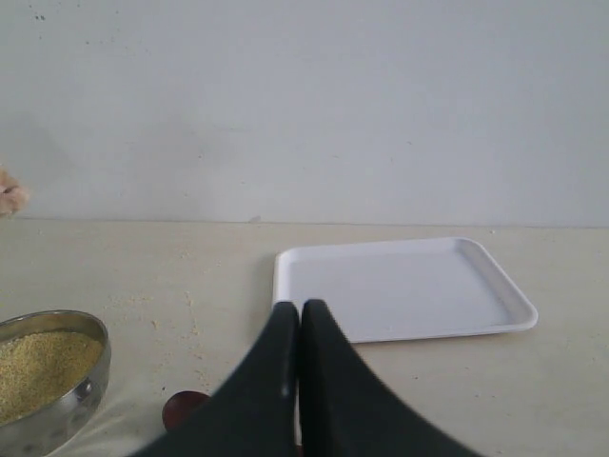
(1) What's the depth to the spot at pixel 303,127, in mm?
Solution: Maybe 659 millimetres.
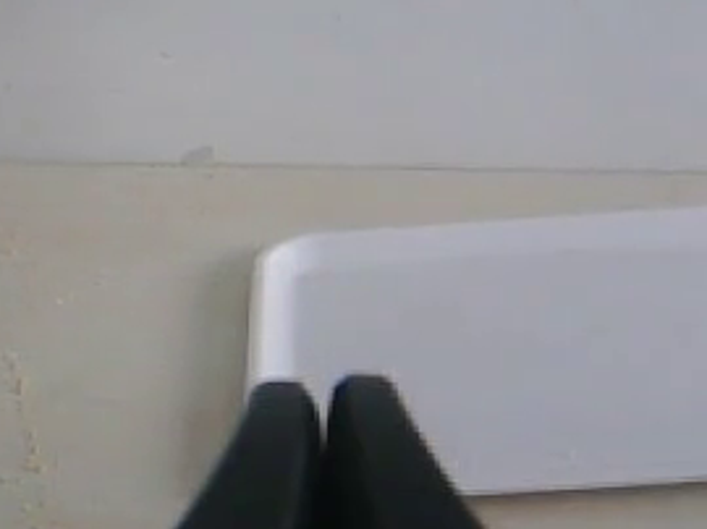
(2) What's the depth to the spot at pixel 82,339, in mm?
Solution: Maybe 575 millimetres.
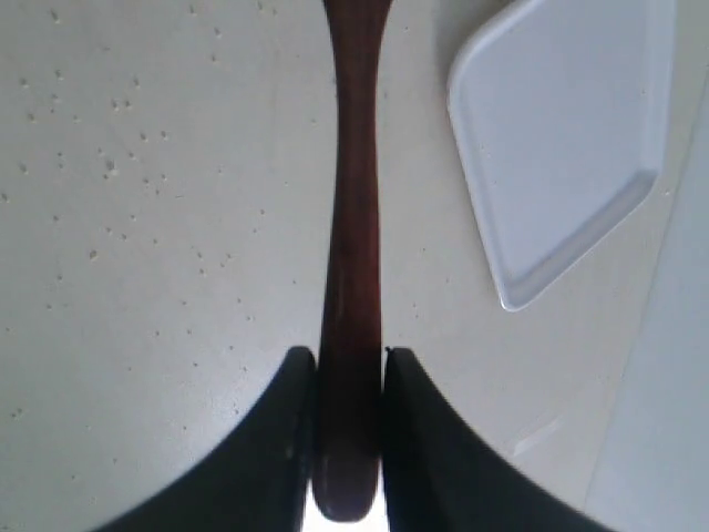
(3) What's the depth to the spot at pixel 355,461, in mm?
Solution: Maybe 105 millimetres.
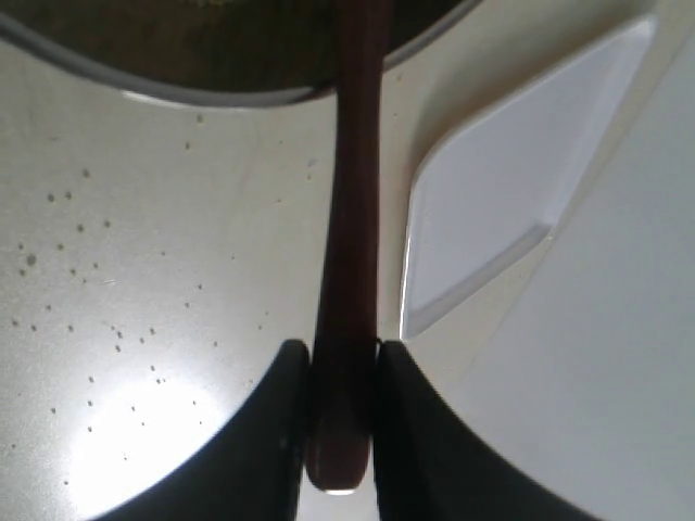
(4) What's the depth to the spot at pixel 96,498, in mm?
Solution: Maybe 328 millimetres.
